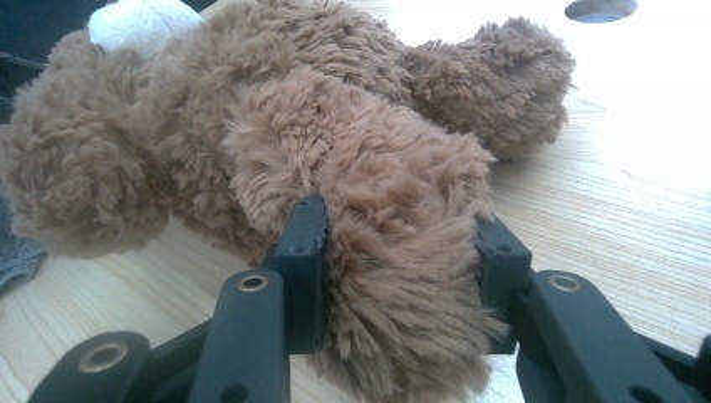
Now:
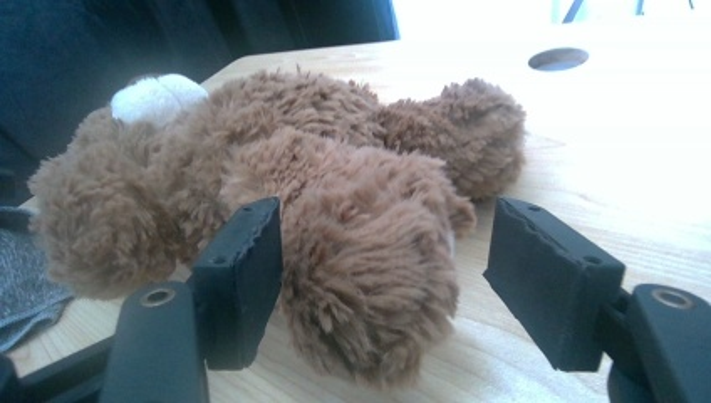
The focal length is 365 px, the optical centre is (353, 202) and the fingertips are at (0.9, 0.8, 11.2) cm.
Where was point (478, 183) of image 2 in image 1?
[514, 143]
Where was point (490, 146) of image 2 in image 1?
[533, 101]
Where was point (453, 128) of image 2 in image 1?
[493, 77]
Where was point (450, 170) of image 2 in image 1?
[485, 128]
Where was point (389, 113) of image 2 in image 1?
[419, 56]
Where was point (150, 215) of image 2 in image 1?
[137, 164]
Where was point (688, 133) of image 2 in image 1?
out of view
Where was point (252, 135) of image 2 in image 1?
[261, 73]
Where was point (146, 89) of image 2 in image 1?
[130, 10]
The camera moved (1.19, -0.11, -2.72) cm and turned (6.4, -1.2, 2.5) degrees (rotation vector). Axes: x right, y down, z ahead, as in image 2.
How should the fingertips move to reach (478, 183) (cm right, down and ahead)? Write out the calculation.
In image 1: (514, 143)
Lens distortion: small
Corrected for the turn = (514, 143) rotated by (-6.4, 1.2, -2.5) degrees = (519, 177)
Shift in x = 519 - 478 = 41 px
Pixels from centre = 519 - 353 = 166 px
Depth = (focal length * move right - pixels from centre * move ahead) / shift = (365 * 1.19 - 166 * (-2.72)) / 41 = (434.35 - (-451.52)) / 41 = 885.87 / 41 = 21.6 cm
Right of the camera = (x - centre x) * depth / focal length = (478 - 353) * 21.6 / 365 = 7.4 cm
Down from the camera = (y - centre y) * depth / focal length = (183 - 202) * 21.6 / 365 = -1.1 cm
From the fingertips = (right, down, depth) - fingertips = (7.4, -1.1, 21.6) - (0.9, 0.8, 11.2) = (6.5, -1.9, 10.4) cm
If I closed now, would that point be between the fingertips? no
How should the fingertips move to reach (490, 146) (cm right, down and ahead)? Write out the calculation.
In image 1: (533, 101)
Lens distortion: small
Corrected for the turn = (533, 101) rotated by (-6.4, 1.2, -2.5) degrees = (534, 135)
Shift in x = 534 - 490 = 44 px
Pixels from centre = 534 - 353 = 181 px
Depth = (focal length * move right - pixels from centre * move ahead) / shift = (365 * 1.19 - 181 * (-2.72)) / 44 = (434.35 - (-492.32)) / 44 = 926.67 / 44 = 21.1 cm
Right of the camera = (x - centre x) * depth / focal length = (490 - 353) * 21.1 / 365 = 7.9 cm
Down from the camera = (y - centre y) * depth / focal length = (146 - 202) * 21.1 / 365 = -3.2 cm
From the fingertips = (right, down, depth) - fingertips = (7.9, -3.2, 21.1) - (0.9, 0.8, 11.2) = (7.0, -4.0, 9.9) cm
If I closed now, would that point be between the fingertips? no
